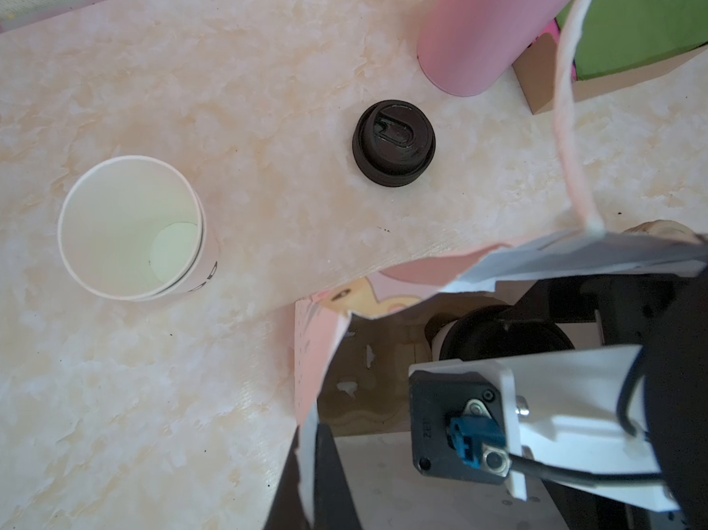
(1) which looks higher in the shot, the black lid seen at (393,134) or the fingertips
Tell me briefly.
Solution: The black lid seen at (393,134) is higher in the shot.
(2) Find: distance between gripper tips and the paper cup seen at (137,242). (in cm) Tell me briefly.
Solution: roughly 24.7 cm
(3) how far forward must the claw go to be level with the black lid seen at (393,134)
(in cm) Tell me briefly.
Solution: 29.4 cm ahead.
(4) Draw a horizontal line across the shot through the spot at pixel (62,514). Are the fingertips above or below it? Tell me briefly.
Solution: The fingertips appear above the spot at pixel (62,514) in the shot.
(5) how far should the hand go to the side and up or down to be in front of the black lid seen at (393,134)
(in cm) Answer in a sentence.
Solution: The move is 8.5 cm right and 4.5 cm up.
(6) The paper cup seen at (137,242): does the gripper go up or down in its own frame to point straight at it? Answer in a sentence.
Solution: In the end effector's frame, the vertical direction toward the paper cup seen at (137,242) is down.
